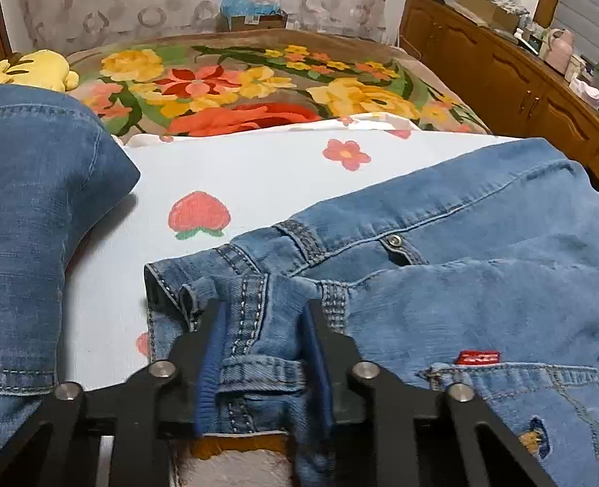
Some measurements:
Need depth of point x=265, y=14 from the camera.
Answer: 52 inches
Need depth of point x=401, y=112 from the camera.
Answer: 31 inches
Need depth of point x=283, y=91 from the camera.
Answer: 30 inches
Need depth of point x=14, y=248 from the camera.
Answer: 3 inches
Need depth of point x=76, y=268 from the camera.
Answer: 5 inches
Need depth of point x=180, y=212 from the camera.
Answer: 7 inches
